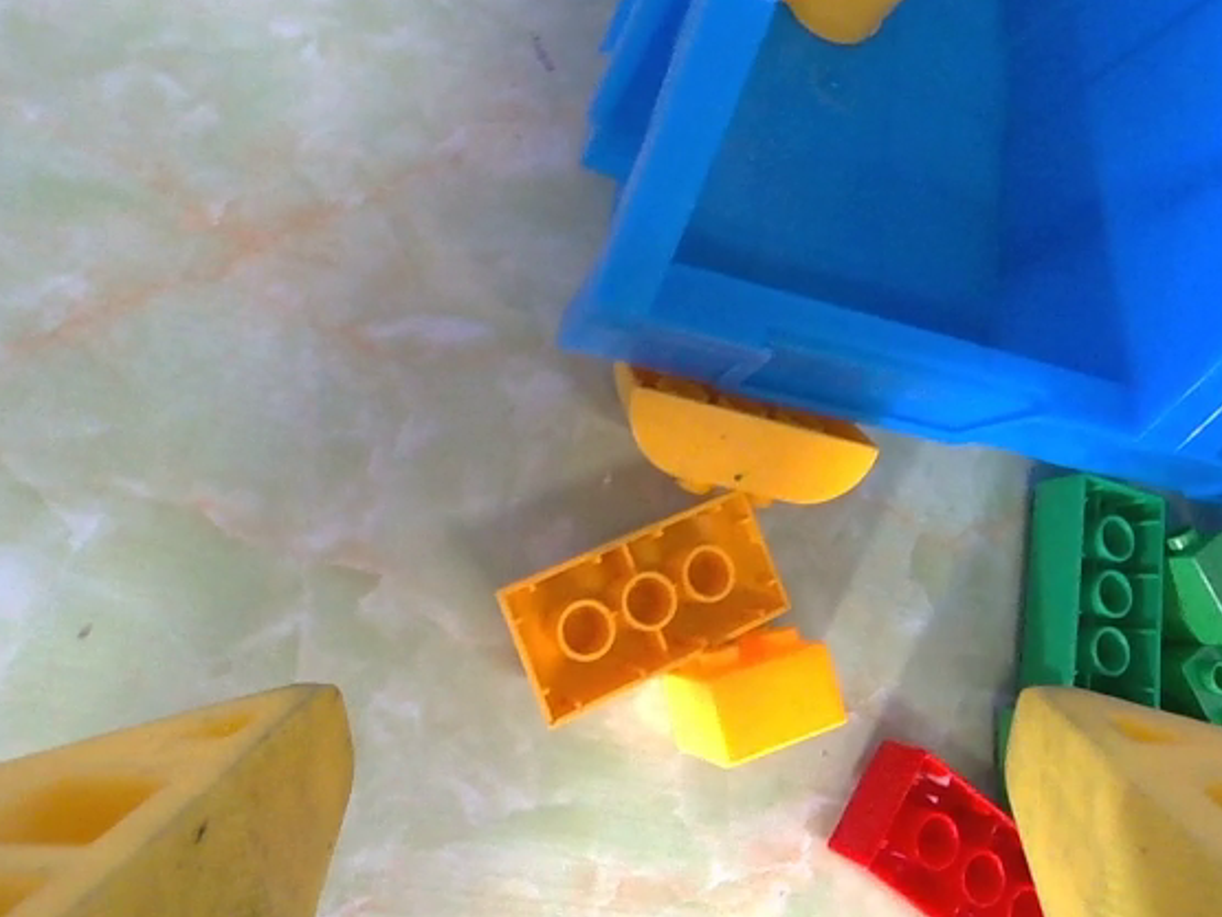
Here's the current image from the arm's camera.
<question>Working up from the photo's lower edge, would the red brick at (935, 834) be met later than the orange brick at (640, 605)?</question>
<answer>no</answer>
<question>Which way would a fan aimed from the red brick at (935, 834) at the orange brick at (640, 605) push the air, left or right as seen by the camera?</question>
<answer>left</answer>
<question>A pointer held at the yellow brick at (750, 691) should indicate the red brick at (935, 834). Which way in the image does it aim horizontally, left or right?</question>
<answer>right</answer>
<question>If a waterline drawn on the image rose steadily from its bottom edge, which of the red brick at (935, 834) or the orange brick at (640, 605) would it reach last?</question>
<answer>the orange brick</answer>
